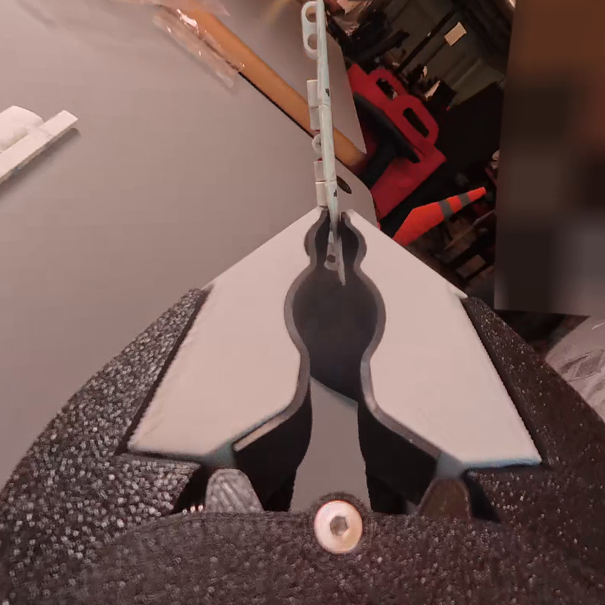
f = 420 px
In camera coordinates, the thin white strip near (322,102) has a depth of 13.0 centimetres.
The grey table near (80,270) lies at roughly 20.3 centimetres from the camera.
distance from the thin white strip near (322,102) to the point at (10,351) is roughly 14.2 centimetres
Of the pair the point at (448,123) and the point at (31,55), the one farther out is the point at (448,123).
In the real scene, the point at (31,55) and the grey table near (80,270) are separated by 17.6 centimetres, point to point.
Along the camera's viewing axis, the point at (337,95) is 76.7 centimetres out.
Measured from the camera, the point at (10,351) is 16.5 centimetres away.
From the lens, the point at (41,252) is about 19.5 centimetres away.
